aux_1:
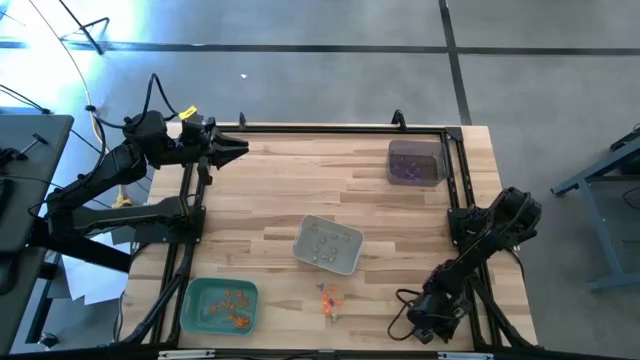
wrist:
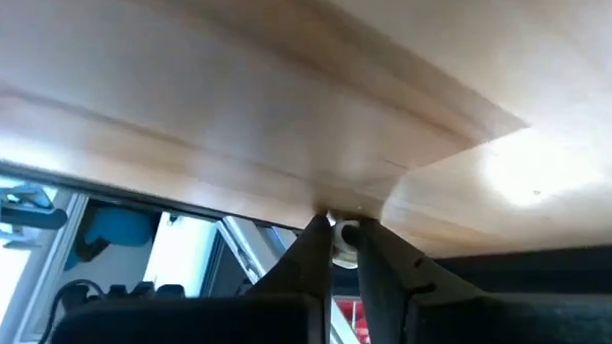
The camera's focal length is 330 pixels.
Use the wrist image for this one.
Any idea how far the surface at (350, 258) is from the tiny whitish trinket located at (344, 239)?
~0.7 centimetres
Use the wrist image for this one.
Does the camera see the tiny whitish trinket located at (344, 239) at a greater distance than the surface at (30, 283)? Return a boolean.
false
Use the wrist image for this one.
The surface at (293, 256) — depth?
~7.4 centimetres
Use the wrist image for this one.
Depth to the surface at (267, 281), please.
~6.4 centimetres
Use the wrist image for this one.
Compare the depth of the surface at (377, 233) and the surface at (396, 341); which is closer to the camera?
the surface at (396, 341)
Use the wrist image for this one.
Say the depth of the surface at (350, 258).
~10.4 centimetres
